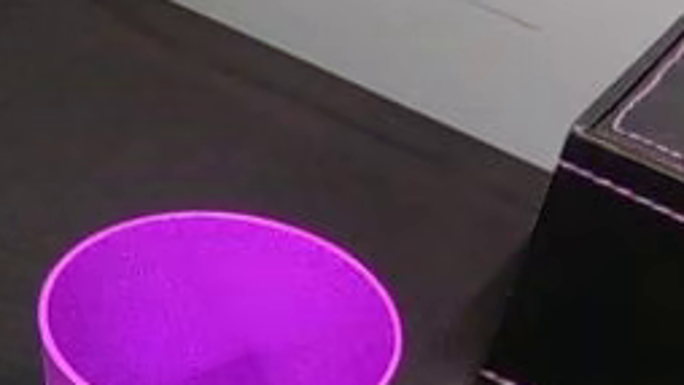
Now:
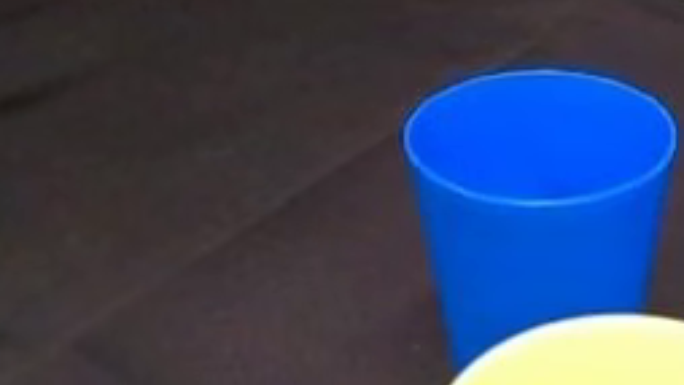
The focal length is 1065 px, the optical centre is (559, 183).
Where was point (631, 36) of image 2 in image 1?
[58, 24]
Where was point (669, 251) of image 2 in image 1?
out of view
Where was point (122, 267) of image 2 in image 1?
out of view
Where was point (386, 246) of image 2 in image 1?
out of view
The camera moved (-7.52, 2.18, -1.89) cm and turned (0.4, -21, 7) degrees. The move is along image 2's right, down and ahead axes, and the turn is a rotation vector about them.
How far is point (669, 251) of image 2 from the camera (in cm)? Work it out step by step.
In image 1: out of view, so can't triangulate
Estimated depth ≈ 34.7 cm
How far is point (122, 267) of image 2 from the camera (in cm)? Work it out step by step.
In image 1: out of view, so can't triangulate
Estimated depth ≈ 33.6 cm
